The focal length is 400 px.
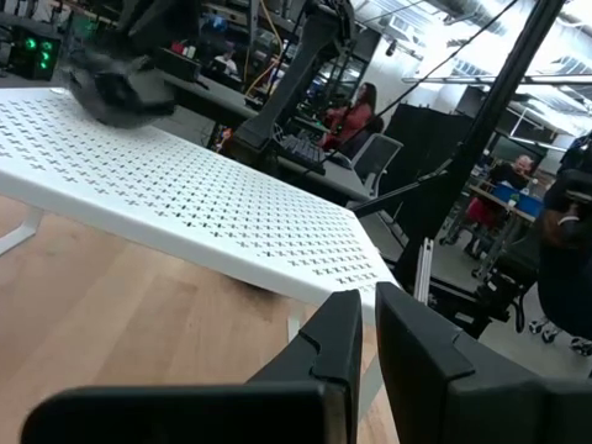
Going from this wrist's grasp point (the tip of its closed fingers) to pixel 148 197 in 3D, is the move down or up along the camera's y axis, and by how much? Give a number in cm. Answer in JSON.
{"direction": "up", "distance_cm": 3.4}

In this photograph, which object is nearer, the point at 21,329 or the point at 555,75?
the point at 21,329

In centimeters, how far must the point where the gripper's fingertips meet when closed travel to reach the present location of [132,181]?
19.1

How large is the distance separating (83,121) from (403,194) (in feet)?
2.107

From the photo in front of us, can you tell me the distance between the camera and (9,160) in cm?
20.5

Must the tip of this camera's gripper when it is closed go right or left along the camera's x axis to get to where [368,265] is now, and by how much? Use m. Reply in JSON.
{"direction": "right", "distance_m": 0.037}

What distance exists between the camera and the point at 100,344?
0.318 meters

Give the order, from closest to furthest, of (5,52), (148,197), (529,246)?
1. (148,197)
2. (529,246)
3. (5,52)

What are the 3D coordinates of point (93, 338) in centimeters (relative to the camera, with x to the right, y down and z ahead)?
(-15.8, 9.1, 32.1)

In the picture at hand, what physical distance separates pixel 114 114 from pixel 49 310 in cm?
16.5

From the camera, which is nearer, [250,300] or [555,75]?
[250,300]

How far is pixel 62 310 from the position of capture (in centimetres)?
33.5

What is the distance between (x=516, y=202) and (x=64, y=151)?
153.85 inches

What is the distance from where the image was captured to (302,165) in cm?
120.1

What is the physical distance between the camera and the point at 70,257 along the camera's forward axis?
0.400 m

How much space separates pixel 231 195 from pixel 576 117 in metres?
4.966

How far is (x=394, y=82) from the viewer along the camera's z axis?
14.039 ft

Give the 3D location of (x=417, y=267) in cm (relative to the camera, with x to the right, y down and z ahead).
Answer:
(23.8, 8.8, 76.5)

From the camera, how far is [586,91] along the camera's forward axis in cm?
383.1

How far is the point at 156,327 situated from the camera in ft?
1.184

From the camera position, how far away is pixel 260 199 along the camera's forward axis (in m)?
0.339

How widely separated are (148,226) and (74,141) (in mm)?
106

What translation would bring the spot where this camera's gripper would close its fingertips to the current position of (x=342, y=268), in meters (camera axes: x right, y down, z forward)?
(0.014, 0.012, 0.165)

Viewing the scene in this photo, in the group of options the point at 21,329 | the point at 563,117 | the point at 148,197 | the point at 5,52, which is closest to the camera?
the point at 148,197

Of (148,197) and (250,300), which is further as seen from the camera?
(250,300)

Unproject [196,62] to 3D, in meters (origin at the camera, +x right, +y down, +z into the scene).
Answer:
(-0.311, -0.504, 1.286)

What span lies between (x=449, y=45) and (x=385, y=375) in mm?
4805
